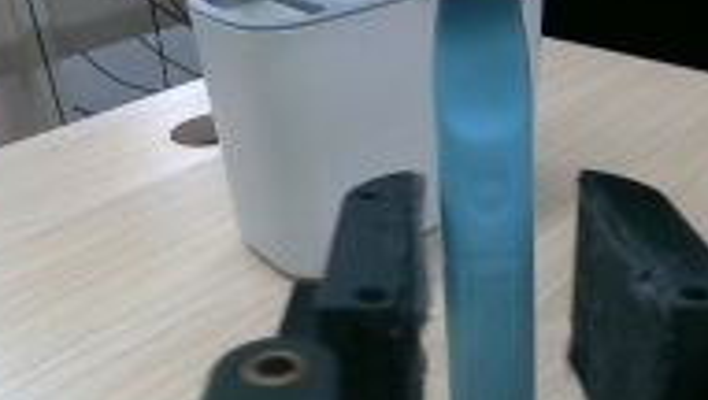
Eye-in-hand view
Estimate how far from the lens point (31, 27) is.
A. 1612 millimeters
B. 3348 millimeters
A. 1612 millimeters

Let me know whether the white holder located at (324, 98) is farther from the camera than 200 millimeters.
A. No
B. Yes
B. Yes

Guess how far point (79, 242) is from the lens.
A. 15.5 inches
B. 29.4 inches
A. 15.5 inches

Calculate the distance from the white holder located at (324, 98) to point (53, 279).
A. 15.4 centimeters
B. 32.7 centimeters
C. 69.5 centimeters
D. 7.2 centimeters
A. 15.4 centimeters

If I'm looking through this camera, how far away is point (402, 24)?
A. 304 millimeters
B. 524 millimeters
A. 304 millimeters

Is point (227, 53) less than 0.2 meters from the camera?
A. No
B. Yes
A. No

